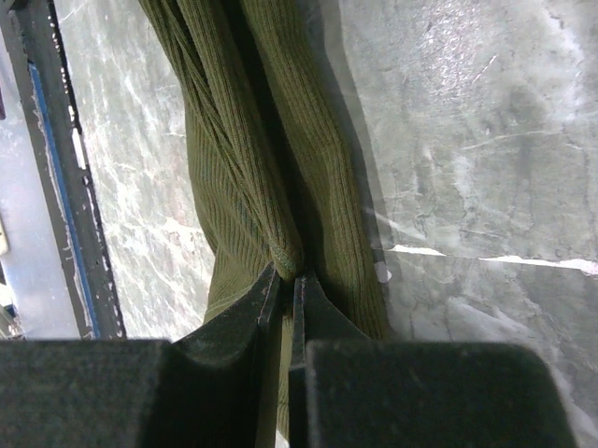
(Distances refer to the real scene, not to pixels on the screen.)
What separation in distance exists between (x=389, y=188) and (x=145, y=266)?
202 millimetres

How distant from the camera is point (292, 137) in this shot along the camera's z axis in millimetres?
135

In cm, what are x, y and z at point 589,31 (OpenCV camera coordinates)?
(6.1, -4.1, 8.3)

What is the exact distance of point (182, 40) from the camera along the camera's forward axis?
0.149 m

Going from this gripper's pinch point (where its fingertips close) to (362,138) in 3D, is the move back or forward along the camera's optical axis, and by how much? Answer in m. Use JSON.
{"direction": "back", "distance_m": 0.020}

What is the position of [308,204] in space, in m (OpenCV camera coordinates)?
(0.003, -0.007, 0.140)

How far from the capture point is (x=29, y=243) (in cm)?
50.6

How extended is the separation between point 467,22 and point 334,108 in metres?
0.048

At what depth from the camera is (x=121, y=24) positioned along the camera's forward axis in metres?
0.224

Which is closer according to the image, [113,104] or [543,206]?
[543,206]

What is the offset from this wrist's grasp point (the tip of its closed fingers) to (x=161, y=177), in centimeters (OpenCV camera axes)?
(-7.5, -4.4, 8.1)

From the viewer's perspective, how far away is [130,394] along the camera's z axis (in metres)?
0.031

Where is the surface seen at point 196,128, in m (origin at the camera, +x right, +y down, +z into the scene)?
(-0.041, -0.039, 0.165)

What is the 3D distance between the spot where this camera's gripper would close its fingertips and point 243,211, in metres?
0.030

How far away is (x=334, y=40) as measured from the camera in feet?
0.421

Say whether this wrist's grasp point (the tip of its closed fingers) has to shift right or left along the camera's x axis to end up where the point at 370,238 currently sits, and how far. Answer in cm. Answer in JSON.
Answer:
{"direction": "right", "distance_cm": 2.7}

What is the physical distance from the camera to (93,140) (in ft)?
0.951

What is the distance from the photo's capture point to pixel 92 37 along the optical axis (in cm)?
25.3

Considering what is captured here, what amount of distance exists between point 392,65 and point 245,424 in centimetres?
10.1

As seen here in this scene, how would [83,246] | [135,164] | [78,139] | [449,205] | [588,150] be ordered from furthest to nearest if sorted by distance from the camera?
[83,246], [78,139], [135,164], [449,205], [588,150]

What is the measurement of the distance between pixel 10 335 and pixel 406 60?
2.799ft

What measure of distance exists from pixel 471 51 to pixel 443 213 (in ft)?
0.141

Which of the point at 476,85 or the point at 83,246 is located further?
the point at 83,246

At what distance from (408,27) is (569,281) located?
78 mm

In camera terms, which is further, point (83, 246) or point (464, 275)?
point (83, 246)

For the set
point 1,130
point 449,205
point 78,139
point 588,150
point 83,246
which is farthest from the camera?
point 1,130

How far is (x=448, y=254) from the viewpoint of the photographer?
117 millimetres
